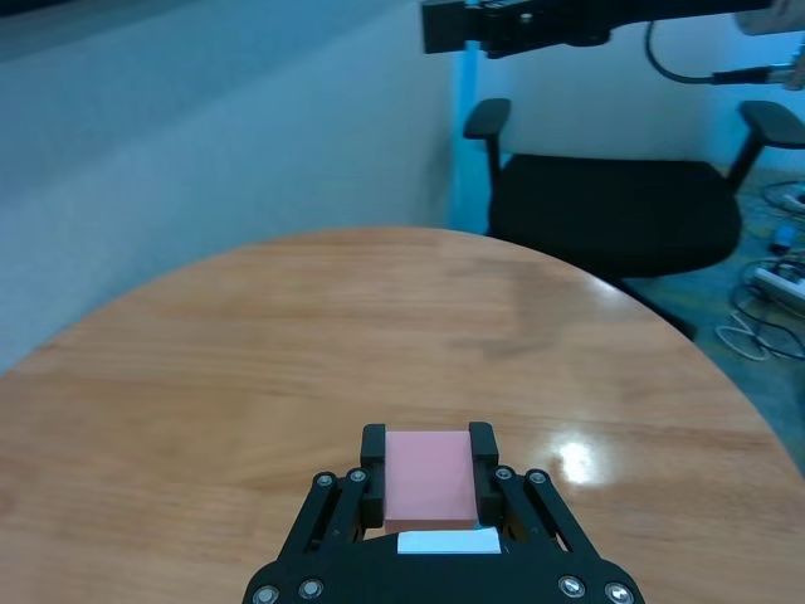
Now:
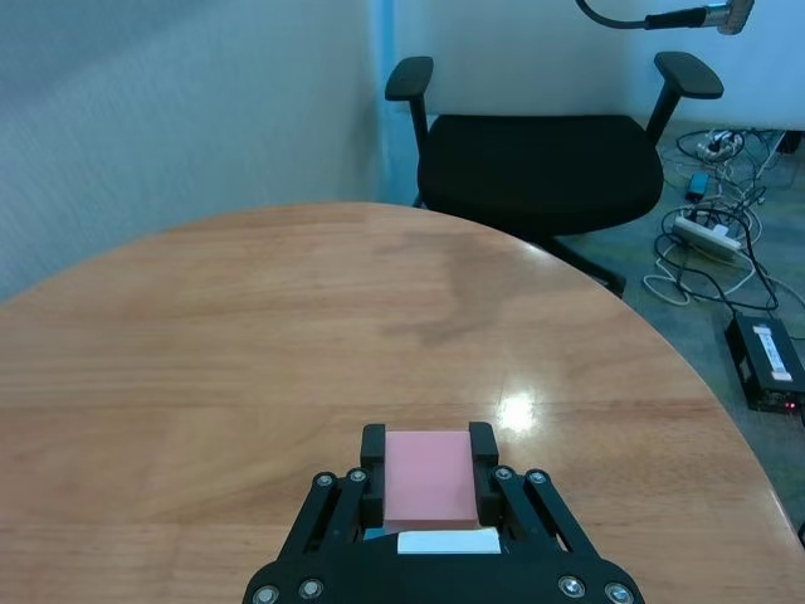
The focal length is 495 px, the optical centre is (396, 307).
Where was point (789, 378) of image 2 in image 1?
out of view
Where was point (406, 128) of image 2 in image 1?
[480, 165]
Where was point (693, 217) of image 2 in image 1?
[776, 269]
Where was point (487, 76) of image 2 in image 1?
[563, 119]
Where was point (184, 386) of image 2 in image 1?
[270, 377]
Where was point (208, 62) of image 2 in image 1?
[307, 98]
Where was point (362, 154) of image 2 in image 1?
[436, 187]
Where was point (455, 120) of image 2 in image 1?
[530, 159]
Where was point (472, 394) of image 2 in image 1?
[529, 407]
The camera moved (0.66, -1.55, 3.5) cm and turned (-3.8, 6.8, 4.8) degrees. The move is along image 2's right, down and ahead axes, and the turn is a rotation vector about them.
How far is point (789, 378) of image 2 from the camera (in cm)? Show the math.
Same point in image 1: out of view, so can't triangulate
Depth: about 109.4 cm
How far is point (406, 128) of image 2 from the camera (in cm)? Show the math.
Same point in image 1: (480, 165)
Lens distortion: small
With the camera's turn undone = (480, 165) rotated by (3.8, -6.8, -4.8) degrees = (408, 126)
Parallax in x = 408 - 406 = 2 px, too small to triangulate
Depth: about 134.3 cm
